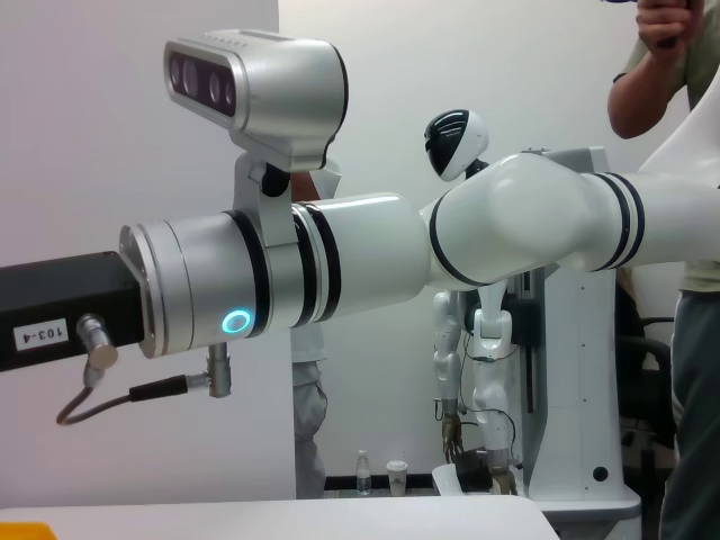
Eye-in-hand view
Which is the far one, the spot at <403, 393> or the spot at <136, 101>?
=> The spot at <403, 393>.
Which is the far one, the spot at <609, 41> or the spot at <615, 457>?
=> The spot at <609, 41>.
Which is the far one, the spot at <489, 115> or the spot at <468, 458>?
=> The spot at <489, 115>.
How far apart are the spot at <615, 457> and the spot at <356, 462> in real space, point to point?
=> Approximately 1.17 m.
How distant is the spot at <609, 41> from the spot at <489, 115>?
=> Approximately 0.57 m.
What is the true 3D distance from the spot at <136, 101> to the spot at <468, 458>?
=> Approximately 1.62 m.
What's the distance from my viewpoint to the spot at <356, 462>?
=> Approximately 2.88 m.
